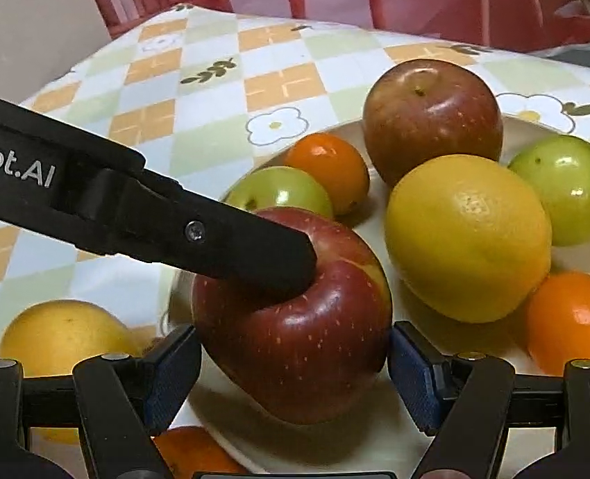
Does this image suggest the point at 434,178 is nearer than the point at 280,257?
No

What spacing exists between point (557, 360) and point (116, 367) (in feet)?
0.420

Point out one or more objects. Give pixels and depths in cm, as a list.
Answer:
- yellow fruit (61, 335): 16.7 cm
- apple (297, 335): 12.3 cm
- orange (193, 453): 15.0 cm

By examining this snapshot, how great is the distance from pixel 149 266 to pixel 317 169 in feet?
0.337

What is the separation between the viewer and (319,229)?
142 millimetres

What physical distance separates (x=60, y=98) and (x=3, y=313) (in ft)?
0.909

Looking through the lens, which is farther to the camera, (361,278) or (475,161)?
(475,161)

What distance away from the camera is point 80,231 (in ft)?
0.280

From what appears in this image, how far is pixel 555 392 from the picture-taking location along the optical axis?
86mm

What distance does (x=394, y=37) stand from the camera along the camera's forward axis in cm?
39.5

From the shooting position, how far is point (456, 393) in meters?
0.096

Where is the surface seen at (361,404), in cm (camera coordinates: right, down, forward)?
(2.4, 5.9, 17.7)

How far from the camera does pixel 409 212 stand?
0.566ft

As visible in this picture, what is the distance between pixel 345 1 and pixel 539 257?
74.4 centimetres

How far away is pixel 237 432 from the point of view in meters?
0.163

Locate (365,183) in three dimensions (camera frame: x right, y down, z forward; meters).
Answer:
(0.032, -0.025, 0.234)

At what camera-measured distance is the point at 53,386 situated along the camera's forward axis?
8.7 centimetres

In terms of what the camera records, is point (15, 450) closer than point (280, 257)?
Yes
